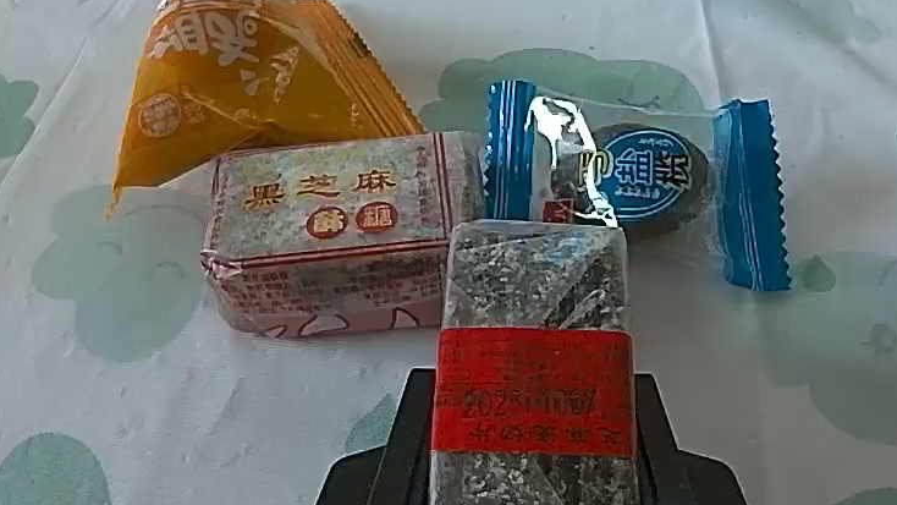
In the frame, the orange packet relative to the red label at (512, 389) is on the left.
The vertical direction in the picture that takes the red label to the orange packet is up.
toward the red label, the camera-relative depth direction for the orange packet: closer
